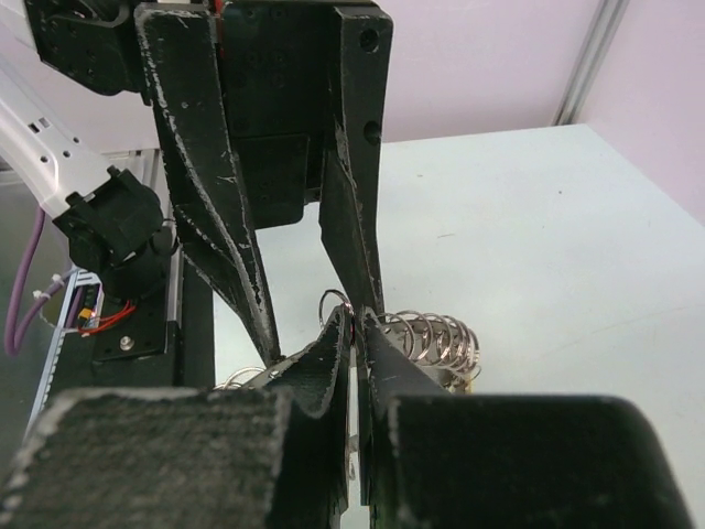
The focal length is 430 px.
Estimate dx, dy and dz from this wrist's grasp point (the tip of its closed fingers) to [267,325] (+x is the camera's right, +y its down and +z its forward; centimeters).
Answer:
(-3.3, 0.5, 1.2)

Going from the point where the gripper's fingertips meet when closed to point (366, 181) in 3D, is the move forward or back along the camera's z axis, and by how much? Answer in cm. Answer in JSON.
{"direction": "forward", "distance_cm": 2.6}

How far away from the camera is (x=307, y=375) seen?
0.09 metres

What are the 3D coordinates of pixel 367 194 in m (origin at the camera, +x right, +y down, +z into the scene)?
(0.004, -0.029, 0.176)

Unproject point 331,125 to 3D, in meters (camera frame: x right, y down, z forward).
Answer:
(-0.011, -0.060, 0.181)

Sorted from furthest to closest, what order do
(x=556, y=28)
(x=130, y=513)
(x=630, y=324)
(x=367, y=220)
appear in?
1. (x=556, y=28)
2. (x=630, y=324)
3. (x=367, y=220)
4. (x=130, y=513)

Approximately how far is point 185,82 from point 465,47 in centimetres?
69.3

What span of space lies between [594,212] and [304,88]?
0.61 meters

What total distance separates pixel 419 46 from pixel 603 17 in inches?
12.71

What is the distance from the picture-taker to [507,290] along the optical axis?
21.27 inches

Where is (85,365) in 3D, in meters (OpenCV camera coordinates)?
(-0.280, 0.101, 0.438)

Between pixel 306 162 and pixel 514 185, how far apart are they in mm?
563

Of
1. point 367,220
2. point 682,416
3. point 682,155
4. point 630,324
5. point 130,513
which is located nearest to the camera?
point 130,513

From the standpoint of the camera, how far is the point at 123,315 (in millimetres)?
473

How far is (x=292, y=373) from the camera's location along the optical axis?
88 mm

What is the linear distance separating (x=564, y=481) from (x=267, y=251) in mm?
555

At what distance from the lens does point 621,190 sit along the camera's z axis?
0.69 metres

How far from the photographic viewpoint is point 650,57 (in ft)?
2.21

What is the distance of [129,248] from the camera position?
0.42 meters

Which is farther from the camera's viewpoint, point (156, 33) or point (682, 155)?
point (682, 155)

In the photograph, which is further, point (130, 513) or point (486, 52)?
point (486, 52)

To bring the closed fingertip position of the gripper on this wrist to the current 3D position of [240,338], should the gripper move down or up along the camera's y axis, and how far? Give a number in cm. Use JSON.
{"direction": "down", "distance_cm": 6.2}

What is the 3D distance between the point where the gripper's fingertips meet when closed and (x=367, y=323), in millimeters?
26

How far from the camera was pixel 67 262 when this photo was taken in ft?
1.78

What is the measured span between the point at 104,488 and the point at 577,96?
96.2cm

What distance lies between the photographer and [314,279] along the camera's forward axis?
1.767 feet

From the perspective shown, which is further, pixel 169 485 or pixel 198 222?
pixel 198 222
